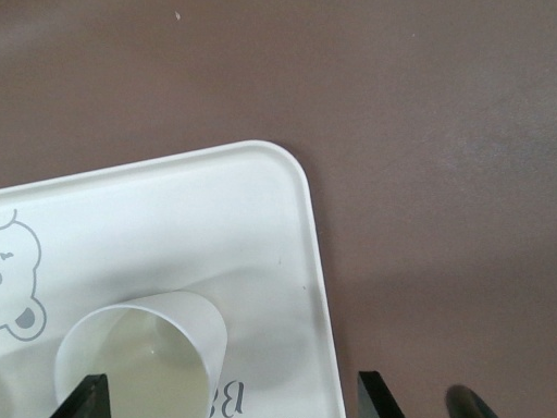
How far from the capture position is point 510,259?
25.4cm

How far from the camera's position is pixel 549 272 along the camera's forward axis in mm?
252

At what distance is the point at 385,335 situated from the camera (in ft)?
0.85

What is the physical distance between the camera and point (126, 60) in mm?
273

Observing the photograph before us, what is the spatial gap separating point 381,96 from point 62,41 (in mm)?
210

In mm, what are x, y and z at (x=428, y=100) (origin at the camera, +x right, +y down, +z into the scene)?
(89, -64, 258)

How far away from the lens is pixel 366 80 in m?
0.26

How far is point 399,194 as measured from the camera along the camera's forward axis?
25.9 cm

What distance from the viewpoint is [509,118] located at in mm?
254

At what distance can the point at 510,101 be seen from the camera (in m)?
0.25

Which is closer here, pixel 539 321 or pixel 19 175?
pixel 539 321

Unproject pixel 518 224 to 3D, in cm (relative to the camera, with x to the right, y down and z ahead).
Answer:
(14.2, 1.0, 25.3)

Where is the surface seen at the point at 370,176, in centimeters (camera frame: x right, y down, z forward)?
(5.6, -1.9, 26.0)

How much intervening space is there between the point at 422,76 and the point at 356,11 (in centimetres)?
5.6

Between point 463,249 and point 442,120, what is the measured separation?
7.9 cm

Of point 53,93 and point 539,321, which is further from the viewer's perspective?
point 53,93

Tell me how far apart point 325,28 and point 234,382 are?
22.9cm

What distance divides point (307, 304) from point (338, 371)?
0.05 m

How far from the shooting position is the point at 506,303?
0.25m

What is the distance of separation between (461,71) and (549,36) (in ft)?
0.17
